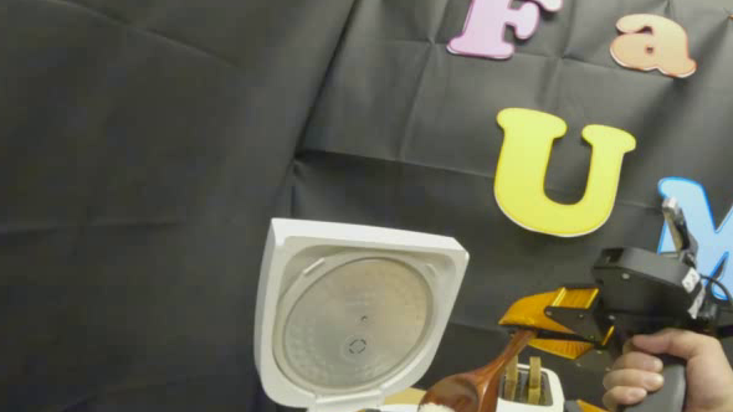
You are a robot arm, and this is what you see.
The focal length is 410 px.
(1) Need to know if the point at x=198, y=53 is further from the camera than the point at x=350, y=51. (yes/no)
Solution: No.
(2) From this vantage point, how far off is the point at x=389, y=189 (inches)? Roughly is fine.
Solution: ~41 inches.
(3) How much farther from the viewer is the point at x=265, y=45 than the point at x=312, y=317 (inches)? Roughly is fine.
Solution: ~19 inches.
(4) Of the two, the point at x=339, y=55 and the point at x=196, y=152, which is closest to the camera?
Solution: The point at x=196, y=152.
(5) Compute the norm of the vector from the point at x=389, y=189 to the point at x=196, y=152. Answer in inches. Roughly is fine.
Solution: ~20 inches.
